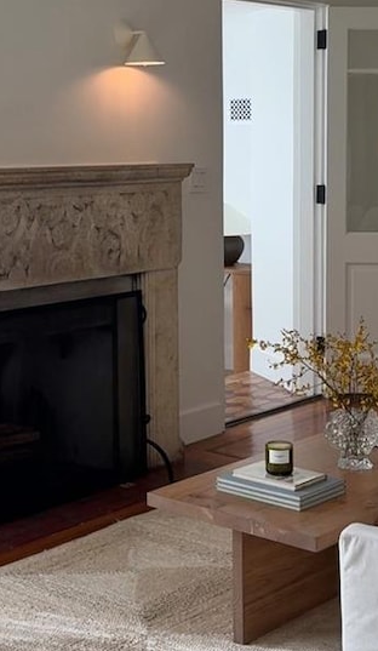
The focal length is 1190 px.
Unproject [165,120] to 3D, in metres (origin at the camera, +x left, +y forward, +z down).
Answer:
(0.10, 5.13, -0.89)

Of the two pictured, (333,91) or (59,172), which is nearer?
(59,172)

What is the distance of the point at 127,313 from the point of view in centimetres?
488

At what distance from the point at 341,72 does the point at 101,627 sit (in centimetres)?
357

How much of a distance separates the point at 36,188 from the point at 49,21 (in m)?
0.70

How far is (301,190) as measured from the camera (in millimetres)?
6348

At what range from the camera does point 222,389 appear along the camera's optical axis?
5611mm

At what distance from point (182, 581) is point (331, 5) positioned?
11.3 ft

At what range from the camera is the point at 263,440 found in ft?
18.0

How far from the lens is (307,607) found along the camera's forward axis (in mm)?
3514

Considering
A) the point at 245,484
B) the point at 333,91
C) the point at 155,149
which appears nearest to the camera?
the point at 245,484

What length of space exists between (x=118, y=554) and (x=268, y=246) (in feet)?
9.78

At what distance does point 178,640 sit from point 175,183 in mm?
2175

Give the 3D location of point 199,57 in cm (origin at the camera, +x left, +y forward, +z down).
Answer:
(-5, 527, -120)

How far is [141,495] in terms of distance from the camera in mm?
4662

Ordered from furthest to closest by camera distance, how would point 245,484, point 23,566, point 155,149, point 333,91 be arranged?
point 333,91
point 155,149
point 23,566
point 245,484

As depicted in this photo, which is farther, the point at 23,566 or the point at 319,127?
the point at 319,127

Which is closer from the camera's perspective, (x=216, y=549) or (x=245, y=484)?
(x=245, y=484)

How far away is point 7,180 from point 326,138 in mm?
2422

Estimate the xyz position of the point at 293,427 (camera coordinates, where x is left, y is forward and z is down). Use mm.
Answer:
(-499, 5734, 481)

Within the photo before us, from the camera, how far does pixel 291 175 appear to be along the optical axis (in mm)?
6407

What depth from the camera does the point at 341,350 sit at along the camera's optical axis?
138 inches

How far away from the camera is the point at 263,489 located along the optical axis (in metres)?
3.22
